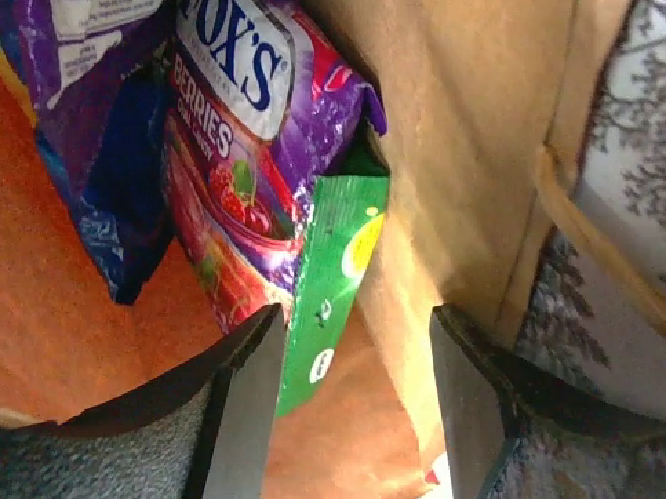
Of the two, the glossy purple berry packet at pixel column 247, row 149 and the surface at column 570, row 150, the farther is the glossy purple berry packet at pixel column 247, row 149.
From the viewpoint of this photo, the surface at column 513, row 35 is 2.8 inches away.
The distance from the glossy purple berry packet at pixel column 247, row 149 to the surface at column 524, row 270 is 4.2 inches.
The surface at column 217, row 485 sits 3.4 inches from the camera.
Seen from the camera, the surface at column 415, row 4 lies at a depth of 3.8 inches.
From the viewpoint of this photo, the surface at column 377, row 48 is 4.9 inches away.
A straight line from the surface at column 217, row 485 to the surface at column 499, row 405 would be 1.8 inches long.
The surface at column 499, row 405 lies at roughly 3.1 inches from the camera.
